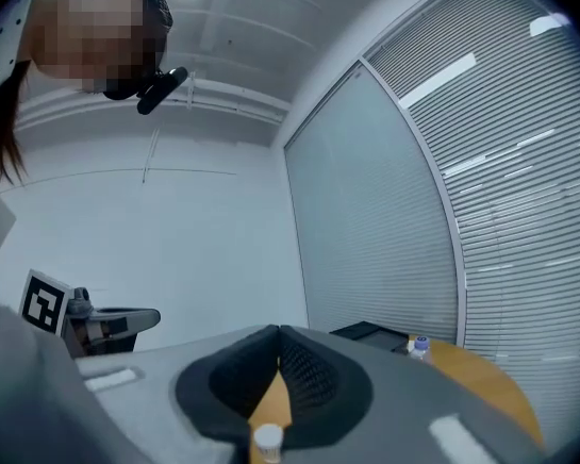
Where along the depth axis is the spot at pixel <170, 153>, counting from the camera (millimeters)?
Somewhere near 1335 mm.
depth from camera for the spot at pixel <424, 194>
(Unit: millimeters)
The spot at pixel <424, 194> sits about 613 mm away.
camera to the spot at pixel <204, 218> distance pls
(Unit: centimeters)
That's 132 cm.
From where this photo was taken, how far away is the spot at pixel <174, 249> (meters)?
The spot at pixel <174, 249> sits about 1.12 m away.
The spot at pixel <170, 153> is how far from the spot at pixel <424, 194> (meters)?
About 2.06 m apart.
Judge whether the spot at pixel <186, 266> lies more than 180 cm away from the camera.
No
